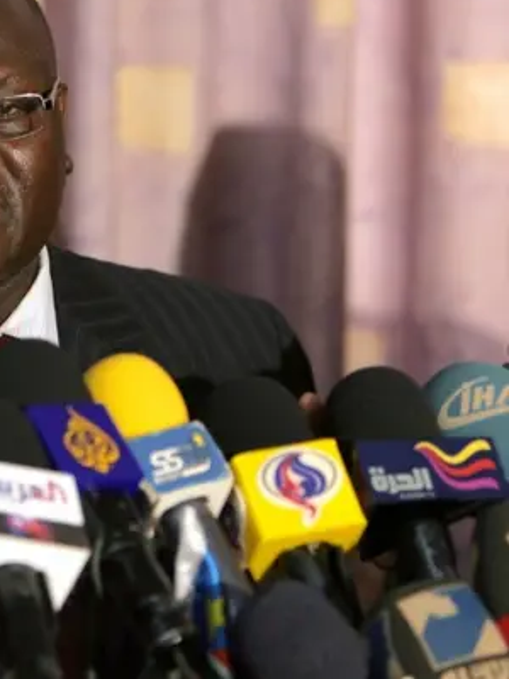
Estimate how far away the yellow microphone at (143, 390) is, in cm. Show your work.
Edge pixels: (115, 354), (155, 433)
Physical size across the line of sight ~ 4.3 cm
Size in pixels = sqrt((155 - 115)**2 + (433 - 354)**2) = 89 px
Focal length ~ 5710 px
Depth = focal length * physical size / size in pixels = 5710 * 4.3 / 89 = 275.9 cm
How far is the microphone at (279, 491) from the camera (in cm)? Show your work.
Edge pixels: (278, 382), (344, 611)
Physical size across the line of sight ~ 11.4 cm
Size in pixels = sqrt((344 - 278)**2 + (611 - 382)**2) = 238 px
Depth = focal length * physical size / size in pixels = 5710 * 11.4 / 238 = 273.5 cm
